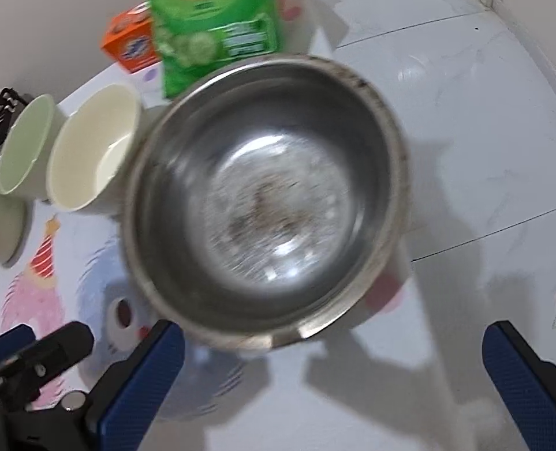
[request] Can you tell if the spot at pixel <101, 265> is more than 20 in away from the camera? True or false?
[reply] false
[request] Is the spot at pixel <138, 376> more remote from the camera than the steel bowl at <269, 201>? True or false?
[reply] false
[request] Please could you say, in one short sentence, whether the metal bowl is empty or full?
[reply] The metal bowl is empty.
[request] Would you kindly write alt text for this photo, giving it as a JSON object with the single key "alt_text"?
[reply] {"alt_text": "A metal bowl on a surface with a colourful cartoon print, with pale cups, a green packet and an orange box nearby and dark gripper fingers at the lower edges."}
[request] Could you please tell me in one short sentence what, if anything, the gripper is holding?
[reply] The gripper does not appear to be holding anything.
